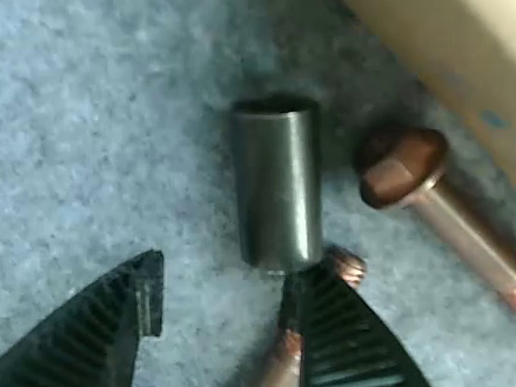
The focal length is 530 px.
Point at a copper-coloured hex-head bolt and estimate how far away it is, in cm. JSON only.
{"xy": [456, 226], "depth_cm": 11.5}
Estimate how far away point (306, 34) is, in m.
0.111
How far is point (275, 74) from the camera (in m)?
0.113
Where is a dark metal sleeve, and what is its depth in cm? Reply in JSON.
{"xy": [277, 186], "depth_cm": 10.6}
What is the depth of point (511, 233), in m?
0.124
